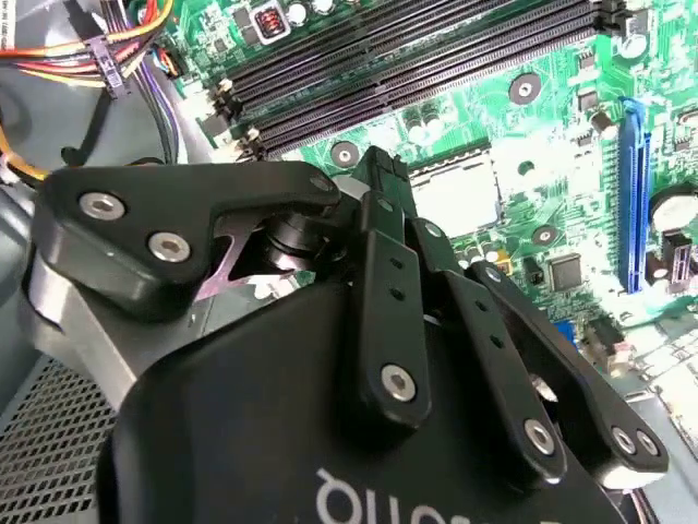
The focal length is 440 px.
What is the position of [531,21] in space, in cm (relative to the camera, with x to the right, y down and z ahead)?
(6.4, -8.2, 14.7)

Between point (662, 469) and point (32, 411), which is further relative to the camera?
point (32, 411)

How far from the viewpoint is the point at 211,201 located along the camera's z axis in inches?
3.50

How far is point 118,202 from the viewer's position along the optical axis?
75 mm

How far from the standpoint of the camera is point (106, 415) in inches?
5.52

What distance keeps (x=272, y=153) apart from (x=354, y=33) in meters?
0.056

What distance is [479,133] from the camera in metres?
0.178

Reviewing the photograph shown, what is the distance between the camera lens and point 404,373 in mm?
70

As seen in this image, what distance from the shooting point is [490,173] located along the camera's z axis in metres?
0.184

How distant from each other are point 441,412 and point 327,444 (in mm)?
25

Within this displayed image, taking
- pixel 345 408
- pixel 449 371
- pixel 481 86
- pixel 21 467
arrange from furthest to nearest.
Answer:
pixel 481 86
pixel 21 467
pixel 449 371
pixel 345 408

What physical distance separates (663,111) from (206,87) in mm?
180

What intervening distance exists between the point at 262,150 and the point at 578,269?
16.9cm

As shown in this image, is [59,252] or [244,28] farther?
[244,28]

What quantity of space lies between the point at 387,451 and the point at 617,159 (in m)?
0.180

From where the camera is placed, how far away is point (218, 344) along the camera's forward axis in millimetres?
66

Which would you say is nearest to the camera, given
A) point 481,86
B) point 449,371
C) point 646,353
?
point 449,371

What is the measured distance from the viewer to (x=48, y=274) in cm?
7.1

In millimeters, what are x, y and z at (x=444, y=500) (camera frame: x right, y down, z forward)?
(14, 35, 63)

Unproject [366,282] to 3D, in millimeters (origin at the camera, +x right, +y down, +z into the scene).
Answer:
(4, 4, 86)

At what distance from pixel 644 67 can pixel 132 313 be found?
0.192 m

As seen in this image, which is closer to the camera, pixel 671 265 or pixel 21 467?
pixel 21 467

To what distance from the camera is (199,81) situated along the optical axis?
0.532 ft
